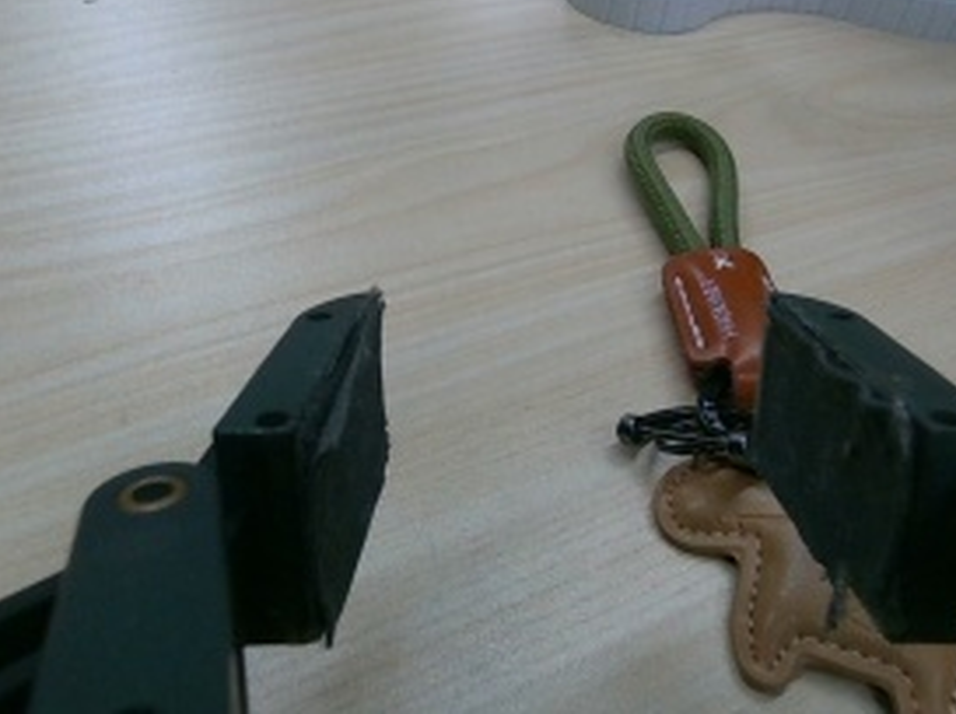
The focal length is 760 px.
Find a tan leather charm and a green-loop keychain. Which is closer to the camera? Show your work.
Tan leather charm: at (719, 512), depth ≈ 13.2 cm
Green-loop keychain: at (716, 274), depth ≈ 16.7 cm
Comparison: 13.2 < 16.7
Closer: tan leather charm
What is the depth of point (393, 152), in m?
0.207
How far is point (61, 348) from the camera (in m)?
0.148
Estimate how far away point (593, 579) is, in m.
0.126
